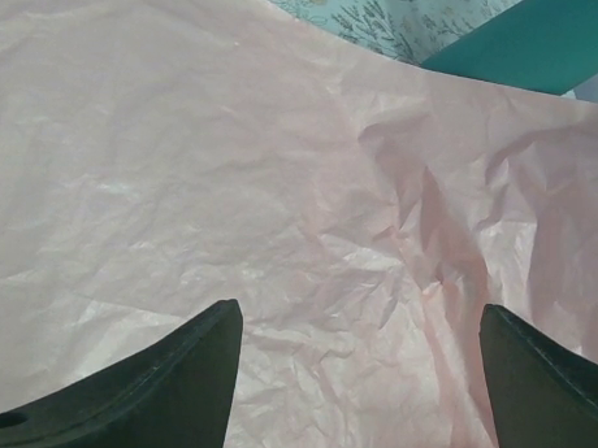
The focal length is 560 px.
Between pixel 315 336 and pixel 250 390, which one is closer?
pixel 250 390

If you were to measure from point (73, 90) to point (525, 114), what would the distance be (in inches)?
13.17

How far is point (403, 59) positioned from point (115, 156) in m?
0.316

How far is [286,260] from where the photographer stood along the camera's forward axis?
39.5cm

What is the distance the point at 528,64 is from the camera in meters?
0.446

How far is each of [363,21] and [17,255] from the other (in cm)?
37.0

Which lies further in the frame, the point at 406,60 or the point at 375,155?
the point at 406,60

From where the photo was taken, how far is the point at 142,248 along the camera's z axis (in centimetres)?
34.5

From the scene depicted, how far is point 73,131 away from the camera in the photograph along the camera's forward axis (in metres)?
0.345

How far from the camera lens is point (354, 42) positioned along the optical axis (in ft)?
1.691

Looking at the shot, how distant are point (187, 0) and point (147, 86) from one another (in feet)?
0.276

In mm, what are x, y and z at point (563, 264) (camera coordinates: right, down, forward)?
(203, 31, 404)

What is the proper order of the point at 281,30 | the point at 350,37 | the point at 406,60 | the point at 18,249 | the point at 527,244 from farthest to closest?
the point at 406,60
the point at 350,37
the point at 281,30
the point at 527,244
the point at 18,249

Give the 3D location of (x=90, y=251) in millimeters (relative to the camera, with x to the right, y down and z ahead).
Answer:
(-115, 16, 328)

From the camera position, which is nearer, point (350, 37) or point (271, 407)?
point (271, 407)

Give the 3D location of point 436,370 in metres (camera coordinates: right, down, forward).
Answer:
(0.111, 0.118, 0.435)

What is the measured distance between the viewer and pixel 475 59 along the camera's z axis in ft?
1.576

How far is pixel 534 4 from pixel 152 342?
0.385 meters

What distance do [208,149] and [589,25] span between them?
297 millimetres

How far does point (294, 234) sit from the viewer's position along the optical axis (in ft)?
1.330

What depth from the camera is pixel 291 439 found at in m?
0.358

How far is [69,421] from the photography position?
0.076 metres

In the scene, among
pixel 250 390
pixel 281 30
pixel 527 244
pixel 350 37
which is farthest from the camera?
pixel 350 37
